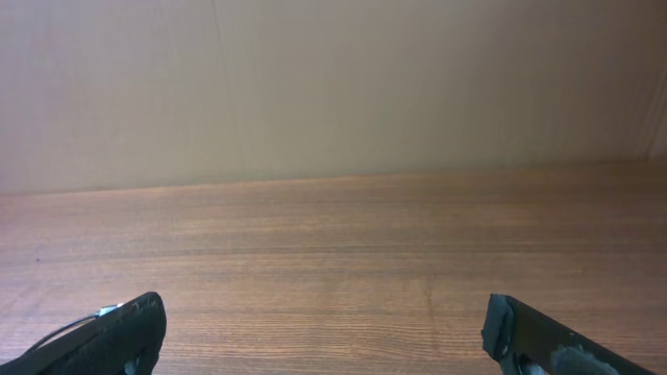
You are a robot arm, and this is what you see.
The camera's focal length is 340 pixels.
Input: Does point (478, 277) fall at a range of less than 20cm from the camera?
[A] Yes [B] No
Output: B
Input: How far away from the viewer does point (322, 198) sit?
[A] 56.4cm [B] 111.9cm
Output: A
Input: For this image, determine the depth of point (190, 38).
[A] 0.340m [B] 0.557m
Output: B
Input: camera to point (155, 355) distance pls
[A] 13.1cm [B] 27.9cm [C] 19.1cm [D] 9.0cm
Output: D
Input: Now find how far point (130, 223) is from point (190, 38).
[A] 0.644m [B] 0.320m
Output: B
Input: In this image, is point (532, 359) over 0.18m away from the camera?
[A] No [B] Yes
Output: A
